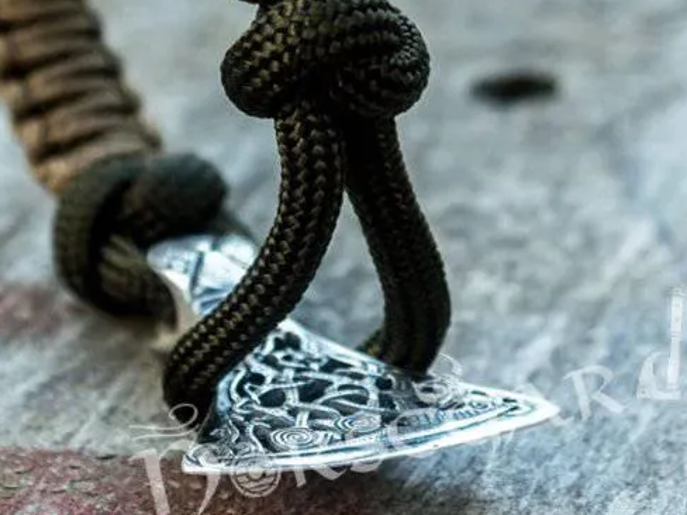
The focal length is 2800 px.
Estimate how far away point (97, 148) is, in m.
0.24
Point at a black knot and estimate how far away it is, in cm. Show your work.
Location: (328, 54)
Endpoints: (224, 59), (425, 48)
Span in pixels = √((425 - 224)² + (59 - 48)²) = 201 px
True span ≈ 1.5 cm
Depth = focal length · true span / span in pixels = 2800 · 1.5 / 201 = 20.9 cm
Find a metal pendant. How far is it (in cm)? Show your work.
Location: (320, 389)
Endpoints: (173, 332), (539, 422)
Span in pixels = √((539 - 173)² + (422 - 332)²) = 377 px
True span ≈ 2.8 cm
Depth = focal length · true span / span in pixels = 2800 · 2.8 / 377 = 20.8 cm
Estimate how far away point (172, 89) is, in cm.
27.5
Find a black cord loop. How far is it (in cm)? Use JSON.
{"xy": [325, 155], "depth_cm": 20.4}
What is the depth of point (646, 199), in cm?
25.1
